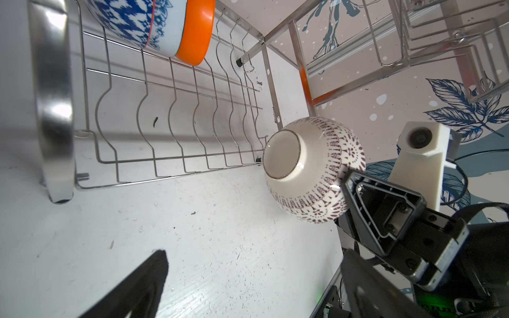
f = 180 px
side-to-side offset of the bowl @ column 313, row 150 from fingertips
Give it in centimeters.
5.6 cm right to line up with the bowl @ column 313, row 150.

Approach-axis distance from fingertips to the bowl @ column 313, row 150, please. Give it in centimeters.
The bowl @ column 313, row 150 is 8.6 cm ahead.

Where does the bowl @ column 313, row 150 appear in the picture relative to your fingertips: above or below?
The bowl @ column 313, row 150 appears above the fingertips in the picture.

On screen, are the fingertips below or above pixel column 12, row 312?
In the image, the fingertips are above pixel column 12, row 312.

